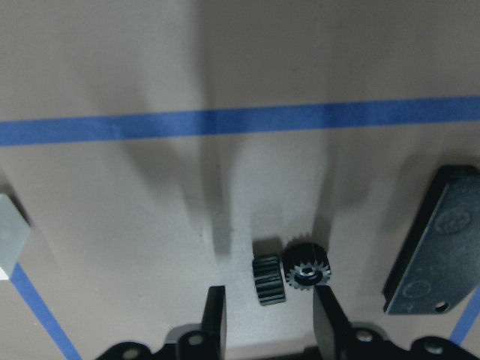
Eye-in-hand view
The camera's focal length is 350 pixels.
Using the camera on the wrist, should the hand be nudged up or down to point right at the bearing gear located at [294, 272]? Up from the camera's view.
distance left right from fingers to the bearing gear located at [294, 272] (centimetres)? 1 cm right, more or less.
